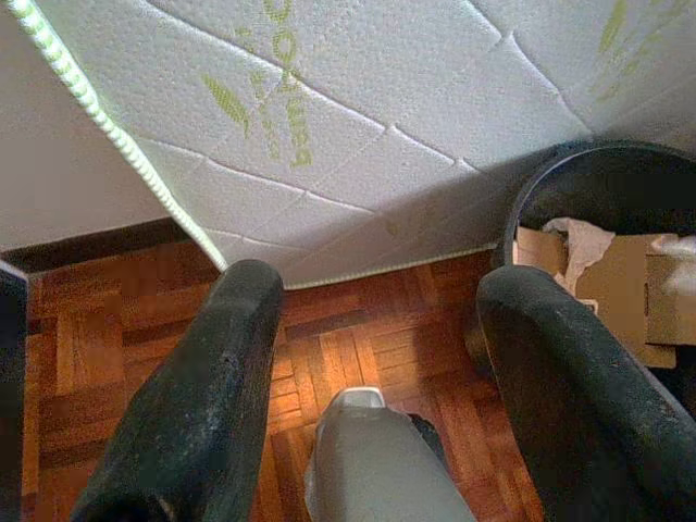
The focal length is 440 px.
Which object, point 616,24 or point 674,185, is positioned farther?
point 674,185

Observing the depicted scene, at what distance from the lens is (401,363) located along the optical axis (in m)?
0.65

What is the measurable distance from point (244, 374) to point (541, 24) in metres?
0.31

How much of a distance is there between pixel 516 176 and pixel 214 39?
1.158ft

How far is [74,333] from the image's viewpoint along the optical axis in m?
0.68

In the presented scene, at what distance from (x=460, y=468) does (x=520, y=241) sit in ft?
1.08

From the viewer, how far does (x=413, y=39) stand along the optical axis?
0.885 ft

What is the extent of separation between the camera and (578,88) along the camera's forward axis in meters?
0.36

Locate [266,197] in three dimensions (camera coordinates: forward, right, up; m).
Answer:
(0.407, -0.079, 0.058)

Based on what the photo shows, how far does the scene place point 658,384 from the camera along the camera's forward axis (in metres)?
0.06

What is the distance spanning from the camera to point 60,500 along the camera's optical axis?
60.9cm

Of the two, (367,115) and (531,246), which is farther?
(531,246)

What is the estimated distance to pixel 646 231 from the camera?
0.53 meters

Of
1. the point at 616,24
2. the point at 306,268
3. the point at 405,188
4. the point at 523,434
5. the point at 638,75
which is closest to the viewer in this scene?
the point at 523,434

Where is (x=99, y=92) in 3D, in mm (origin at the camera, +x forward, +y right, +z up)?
(255, -147, 98)

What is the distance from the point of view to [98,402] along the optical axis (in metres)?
0.65

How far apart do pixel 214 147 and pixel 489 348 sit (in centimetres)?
27.8

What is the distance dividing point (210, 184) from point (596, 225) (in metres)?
0.47

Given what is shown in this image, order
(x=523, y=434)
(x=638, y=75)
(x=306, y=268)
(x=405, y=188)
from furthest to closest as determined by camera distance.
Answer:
(x=306, y=268)
(x=405, y=188)
(x=638, y=75)
(x=523, y=434)

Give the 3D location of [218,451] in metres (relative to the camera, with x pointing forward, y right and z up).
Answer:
(0.056, -0.017, -0.024)

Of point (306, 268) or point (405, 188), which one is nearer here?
point (405, 188)

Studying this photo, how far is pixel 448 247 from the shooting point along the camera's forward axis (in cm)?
67.6

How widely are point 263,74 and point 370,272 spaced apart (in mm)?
467
